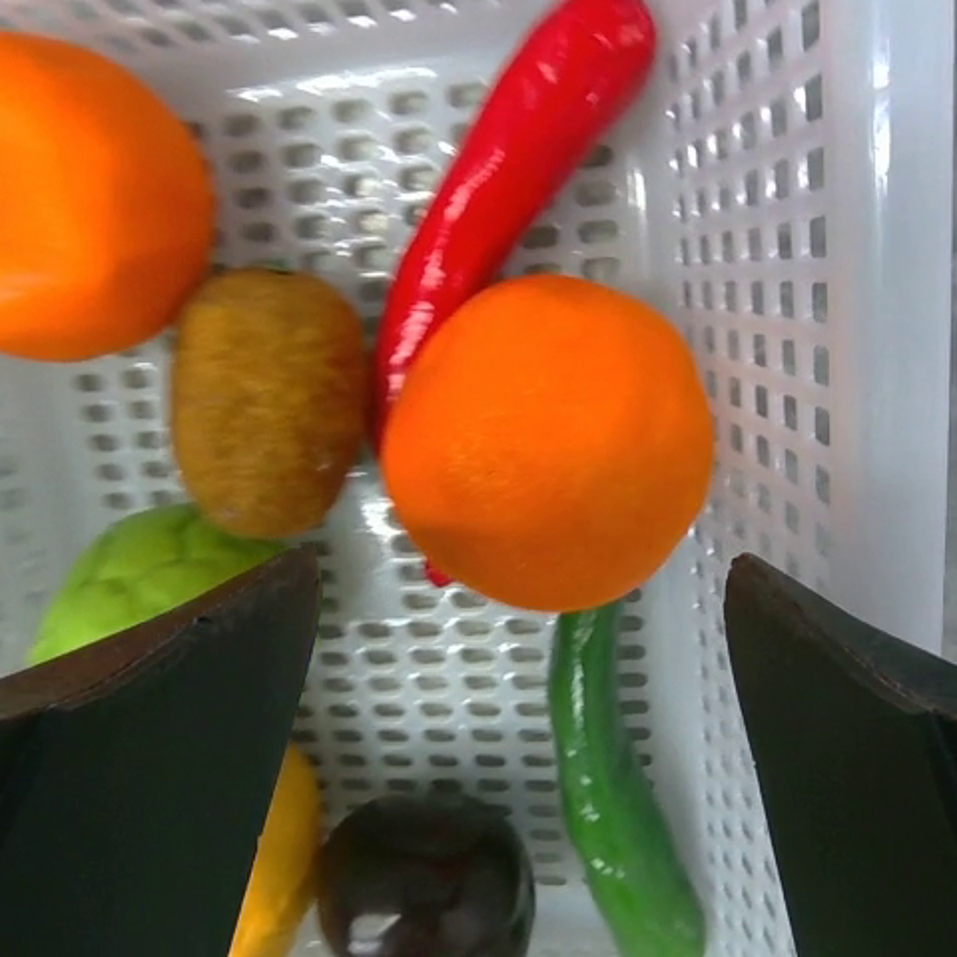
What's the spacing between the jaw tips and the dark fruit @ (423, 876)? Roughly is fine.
12 centimeters

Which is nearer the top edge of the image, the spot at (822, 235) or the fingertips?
the spot at (822, 235)

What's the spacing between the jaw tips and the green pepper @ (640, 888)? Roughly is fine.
13 centimeters

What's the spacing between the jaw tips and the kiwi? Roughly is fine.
8 centimeters

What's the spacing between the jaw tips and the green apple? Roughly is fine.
10 centimeters

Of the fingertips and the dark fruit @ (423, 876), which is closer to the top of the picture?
the fingertips

